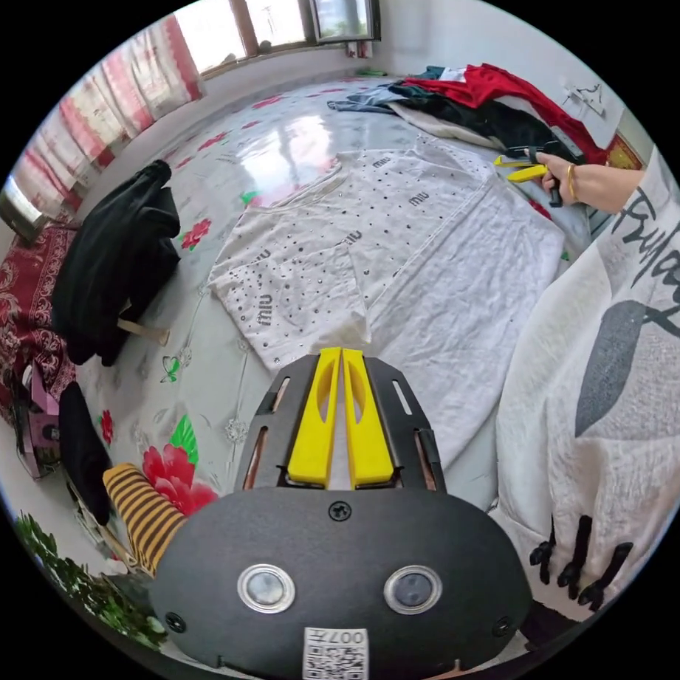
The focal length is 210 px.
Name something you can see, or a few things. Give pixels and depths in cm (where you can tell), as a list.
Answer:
- white short sleeve [401, 262]: 36.8 cm
- floral bed [232, 159]

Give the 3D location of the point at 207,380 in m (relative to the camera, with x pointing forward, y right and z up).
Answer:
(0.352, -0.258, -0.076)

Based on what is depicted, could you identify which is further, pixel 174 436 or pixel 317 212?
pixel 317 212

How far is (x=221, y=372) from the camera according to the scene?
13.91 inches

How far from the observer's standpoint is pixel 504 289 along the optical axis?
0.333 m

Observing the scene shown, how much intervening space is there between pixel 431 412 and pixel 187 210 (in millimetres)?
924

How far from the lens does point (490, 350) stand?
12.08 inches

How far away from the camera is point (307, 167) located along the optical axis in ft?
1.631

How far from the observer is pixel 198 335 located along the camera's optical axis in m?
0.381

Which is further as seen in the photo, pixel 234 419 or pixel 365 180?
pixel 365 180

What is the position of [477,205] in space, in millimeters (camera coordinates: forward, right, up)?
(393, 344, 347)

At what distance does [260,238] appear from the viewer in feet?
1.398

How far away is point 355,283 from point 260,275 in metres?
0.194

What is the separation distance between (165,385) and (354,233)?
52.5cm

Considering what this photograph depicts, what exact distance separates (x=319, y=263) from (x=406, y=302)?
7.02 inches

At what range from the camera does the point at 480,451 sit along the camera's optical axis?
26.1cm

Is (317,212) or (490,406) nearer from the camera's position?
(490,406)

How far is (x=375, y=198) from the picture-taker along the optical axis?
422 millimetres
